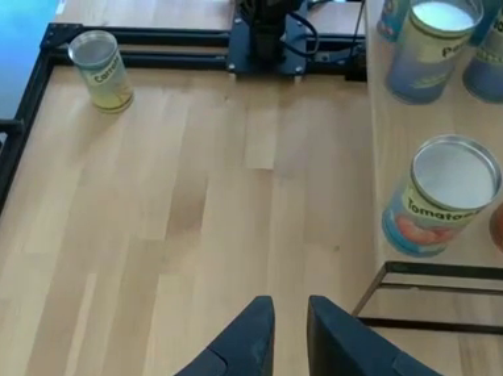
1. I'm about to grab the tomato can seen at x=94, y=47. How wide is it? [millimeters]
61 mm
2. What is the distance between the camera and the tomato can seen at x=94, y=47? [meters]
Roughly 0.602 m.
